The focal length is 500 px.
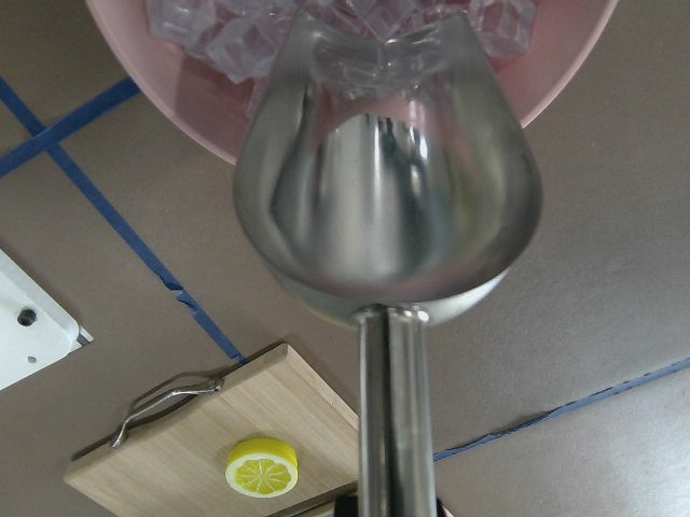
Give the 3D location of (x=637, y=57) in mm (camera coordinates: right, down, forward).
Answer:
(169, -116, 289)

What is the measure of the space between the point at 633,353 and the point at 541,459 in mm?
139

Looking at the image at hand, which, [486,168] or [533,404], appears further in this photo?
[533,404]

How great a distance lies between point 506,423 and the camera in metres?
0.445

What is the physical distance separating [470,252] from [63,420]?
412 mm

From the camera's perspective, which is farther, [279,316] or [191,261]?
[279,316]

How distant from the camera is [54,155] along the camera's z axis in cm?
30.2

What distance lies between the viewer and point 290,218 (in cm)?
13.9

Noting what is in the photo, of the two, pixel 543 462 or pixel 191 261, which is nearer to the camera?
pixel 191 261

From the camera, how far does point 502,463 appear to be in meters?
0.474

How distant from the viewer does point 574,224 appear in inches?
13.54

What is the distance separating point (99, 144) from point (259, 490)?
0.995 ft

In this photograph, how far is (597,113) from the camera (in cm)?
30.5

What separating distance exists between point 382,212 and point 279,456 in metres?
0.326

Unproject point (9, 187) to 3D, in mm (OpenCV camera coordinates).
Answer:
(-211, -43, 310)

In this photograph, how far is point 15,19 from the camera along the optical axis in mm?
263

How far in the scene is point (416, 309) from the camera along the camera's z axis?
0.127 metres

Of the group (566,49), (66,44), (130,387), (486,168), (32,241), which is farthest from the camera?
(130,387)

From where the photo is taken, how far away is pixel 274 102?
0.147 meters

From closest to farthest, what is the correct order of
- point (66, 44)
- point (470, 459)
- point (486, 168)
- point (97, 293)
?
point (486, 168)
point (66, 44)
point (97, 293)
point (470, 459)

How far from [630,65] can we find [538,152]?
6.9cm

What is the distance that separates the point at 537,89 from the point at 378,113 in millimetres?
93

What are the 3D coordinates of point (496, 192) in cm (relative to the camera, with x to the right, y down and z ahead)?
(4.2, -1.8, 14.0)
